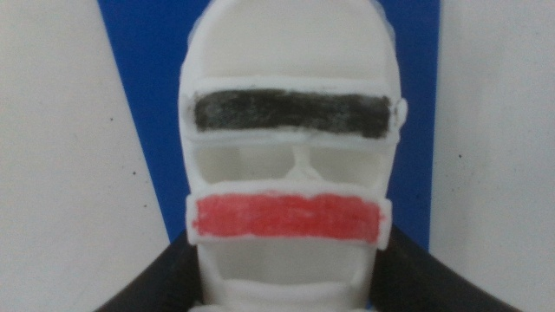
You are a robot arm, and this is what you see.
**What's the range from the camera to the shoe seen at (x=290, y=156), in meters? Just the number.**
0.085

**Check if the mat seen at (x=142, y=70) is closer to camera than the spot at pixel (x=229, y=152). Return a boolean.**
False

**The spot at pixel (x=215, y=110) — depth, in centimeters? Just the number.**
8.4

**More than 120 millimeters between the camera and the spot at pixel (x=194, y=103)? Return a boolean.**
False

